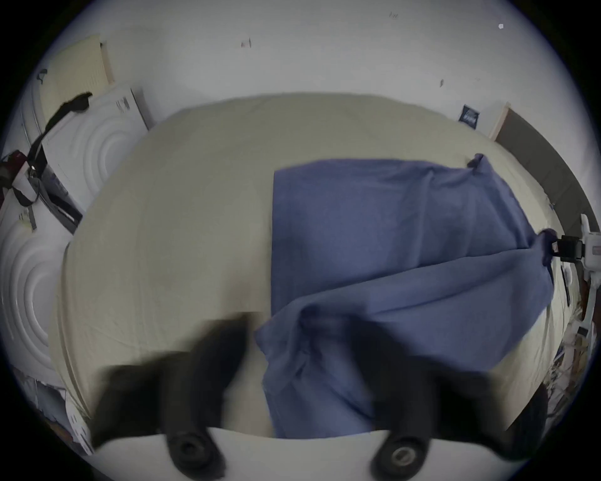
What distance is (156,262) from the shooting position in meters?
0.188

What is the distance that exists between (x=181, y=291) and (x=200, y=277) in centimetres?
3.1

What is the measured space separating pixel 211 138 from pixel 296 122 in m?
0.208

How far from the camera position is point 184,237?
20.6 centimetres

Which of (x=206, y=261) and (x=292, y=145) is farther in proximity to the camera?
(x=292, y=145)

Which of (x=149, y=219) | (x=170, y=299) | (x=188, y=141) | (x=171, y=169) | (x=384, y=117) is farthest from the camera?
(x=384, y=117)

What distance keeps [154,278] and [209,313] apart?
0.102 m

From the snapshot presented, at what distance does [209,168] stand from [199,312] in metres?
0.245

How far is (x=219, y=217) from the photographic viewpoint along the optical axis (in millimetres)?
220

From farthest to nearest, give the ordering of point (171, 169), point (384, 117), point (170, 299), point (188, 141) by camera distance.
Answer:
1. point (384, 117)
2. point (188, 141)
3. point (171, 169)
4. point (170, 299)

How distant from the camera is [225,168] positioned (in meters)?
0.273

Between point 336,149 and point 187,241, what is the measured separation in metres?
0.287

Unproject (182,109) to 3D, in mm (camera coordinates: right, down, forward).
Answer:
(-599, -671, 600)

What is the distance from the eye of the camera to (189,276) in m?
0.180

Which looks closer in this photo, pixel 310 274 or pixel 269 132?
pixel 310 274

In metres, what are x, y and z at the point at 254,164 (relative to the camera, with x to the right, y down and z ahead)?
(-0.079, -0.129, 0.273)

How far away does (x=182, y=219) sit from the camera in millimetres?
222

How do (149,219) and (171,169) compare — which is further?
(171,169)

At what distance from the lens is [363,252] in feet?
0.585

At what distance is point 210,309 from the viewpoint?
0.532 feet

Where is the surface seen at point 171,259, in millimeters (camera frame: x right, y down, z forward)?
(-168, 24, 191)

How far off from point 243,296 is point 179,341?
3.71 inches

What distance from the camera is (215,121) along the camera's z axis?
40.9 centimetres
